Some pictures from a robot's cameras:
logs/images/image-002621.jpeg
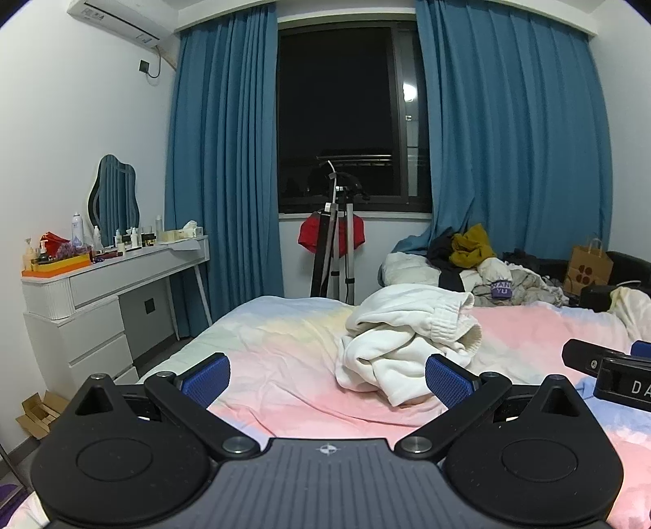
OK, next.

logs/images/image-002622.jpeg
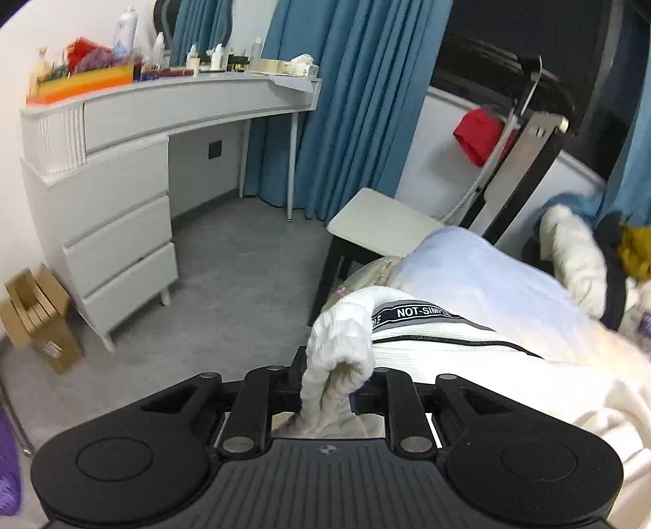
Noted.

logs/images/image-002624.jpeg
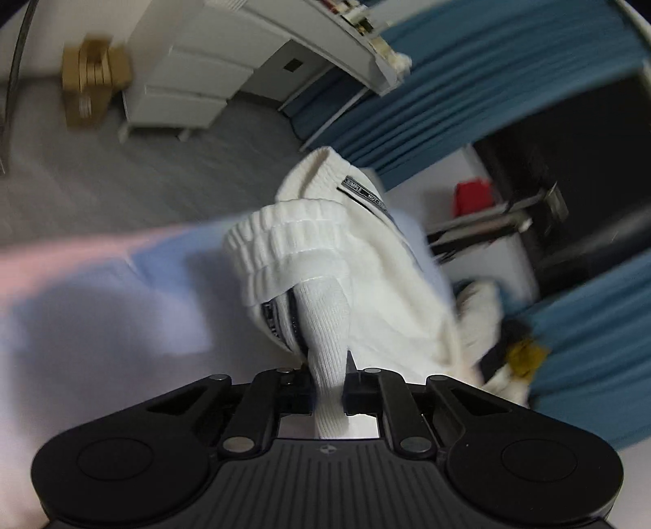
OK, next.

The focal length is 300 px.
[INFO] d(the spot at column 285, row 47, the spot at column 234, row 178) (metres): 0.85
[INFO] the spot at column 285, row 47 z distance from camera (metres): 1.31
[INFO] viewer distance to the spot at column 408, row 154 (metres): 1.67
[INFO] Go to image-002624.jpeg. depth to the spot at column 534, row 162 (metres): 1.50
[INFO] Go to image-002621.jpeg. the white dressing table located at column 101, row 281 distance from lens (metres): 1.09
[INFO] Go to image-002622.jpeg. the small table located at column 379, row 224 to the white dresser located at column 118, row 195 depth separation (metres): 0.31
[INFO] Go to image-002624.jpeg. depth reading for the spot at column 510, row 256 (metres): 1.60
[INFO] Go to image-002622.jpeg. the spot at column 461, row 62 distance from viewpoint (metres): 1.14
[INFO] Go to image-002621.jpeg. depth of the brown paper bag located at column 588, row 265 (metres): 1.45
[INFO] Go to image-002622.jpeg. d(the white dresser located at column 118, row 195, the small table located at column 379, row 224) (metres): 0.80
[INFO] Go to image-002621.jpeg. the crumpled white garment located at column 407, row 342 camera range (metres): 0.49
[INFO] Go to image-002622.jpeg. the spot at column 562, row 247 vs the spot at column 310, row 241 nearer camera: spot at column 562, row 247
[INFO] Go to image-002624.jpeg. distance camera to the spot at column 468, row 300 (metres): 1.31
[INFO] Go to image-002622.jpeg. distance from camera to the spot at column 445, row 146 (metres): 1.34
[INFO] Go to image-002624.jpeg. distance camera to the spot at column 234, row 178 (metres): 1.34
